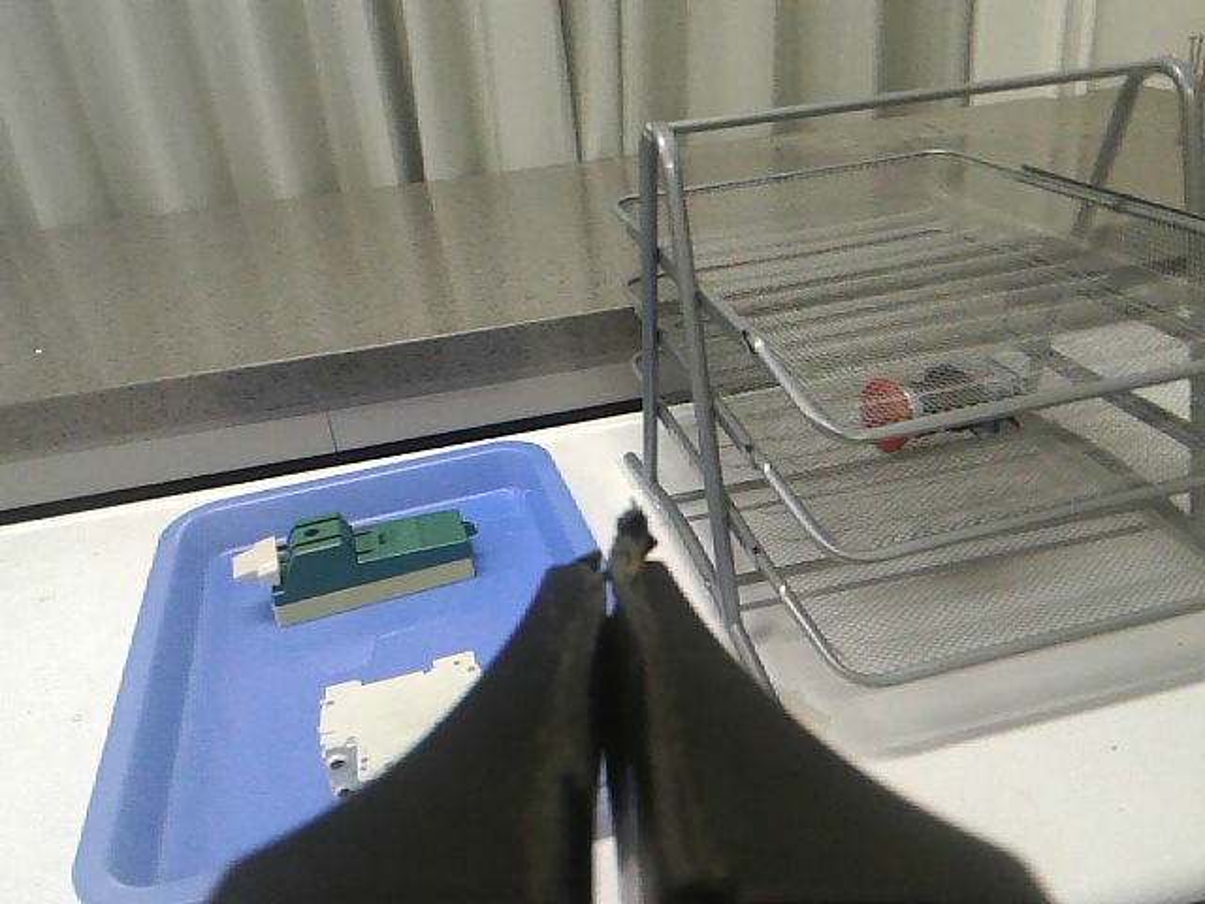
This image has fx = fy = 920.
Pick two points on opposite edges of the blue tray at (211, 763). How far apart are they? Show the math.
True size: about 34.0 cm
Edge pixels: (89, 810), (496, 443)
Size in the image = sqrt((496 - 89)^2 + (810 - 443)^2) = 548 px
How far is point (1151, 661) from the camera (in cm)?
46.7
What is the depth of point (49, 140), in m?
1.17
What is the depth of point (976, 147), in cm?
110.5
